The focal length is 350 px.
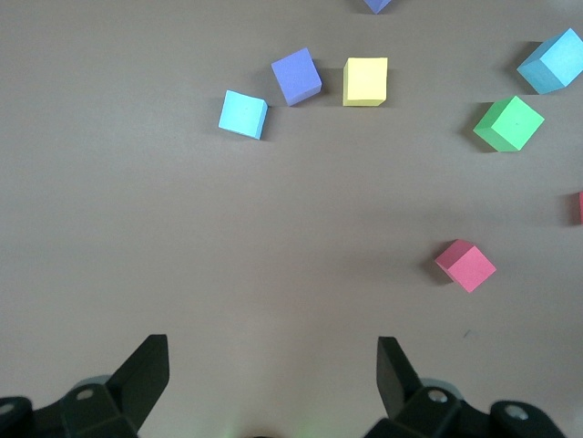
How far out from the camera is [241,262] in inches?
25.83

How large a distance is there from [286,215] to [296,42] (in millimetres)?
296

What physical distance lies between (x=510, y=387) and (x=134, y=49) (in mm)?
942

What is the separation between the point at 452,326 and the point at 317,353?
0.264 metres

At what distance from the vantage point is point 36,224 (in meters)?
0.650

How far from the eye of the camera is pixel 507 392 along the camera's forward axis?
69.5 centimetres

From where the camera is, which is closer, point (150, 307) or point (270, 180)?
point (270, 180)

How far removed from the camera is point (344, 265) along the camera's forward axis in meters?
0.655

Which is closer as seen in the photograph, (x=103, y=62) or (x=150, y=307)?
(x=103, y=62)

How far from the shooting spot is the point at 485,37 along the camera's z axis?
0.590m

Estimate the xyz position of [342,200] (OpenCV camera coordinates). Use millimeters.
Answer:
(86, -40, 636)

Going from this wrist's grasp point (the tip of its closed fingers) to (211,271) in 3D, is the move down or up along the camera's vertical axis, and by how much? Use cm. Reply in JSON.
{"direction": "down", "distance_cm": 2.8}

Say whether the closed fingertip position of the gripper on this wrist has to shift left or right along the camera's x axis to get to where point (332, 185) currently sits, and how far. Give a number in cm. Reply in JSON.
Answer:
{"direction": "right", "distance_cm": 7.8}

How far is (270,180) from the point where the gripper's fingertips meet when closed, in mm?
488

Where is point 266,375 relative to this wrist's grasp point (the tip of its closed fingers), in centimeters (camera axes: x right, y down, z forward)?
(-4.5, 23.8, 53.0)

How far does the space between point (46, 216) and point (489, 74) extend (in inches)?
32.68

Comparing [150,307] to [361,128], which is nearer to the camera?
[361,128]

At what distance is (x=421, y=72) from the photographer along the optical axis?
600 millimetres

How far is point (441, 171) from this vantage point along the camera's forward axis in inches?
24.67

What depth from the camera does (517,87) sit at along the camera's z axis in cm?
60.3

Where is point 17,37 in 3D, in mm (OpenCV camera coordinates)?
(-471, -315, 599)

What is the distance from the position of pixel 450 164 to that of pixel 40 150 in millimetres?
733

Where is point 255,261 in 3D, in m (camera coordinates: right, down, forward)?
(-0.072, 0.071, 0.656)

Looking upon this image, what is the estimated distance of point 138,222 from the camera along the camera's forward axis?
646 millimetres

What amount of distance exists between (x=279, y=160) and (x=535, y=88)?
0.454m
